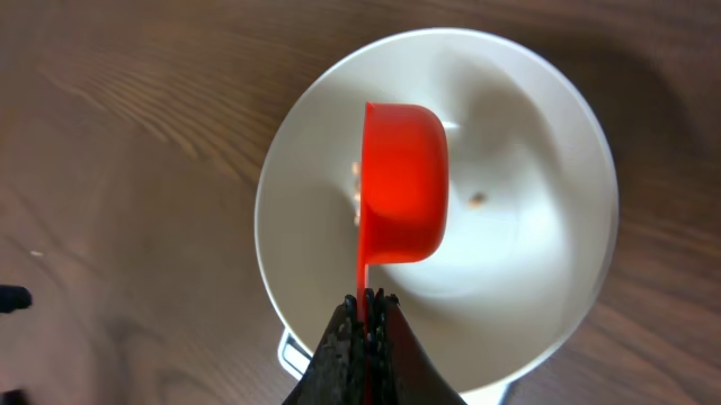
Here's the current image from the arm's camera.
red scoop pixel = column 401, row 182
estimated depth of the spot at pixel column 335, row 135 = 22.3 cm.
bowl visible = Yes.
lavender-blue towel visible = No.
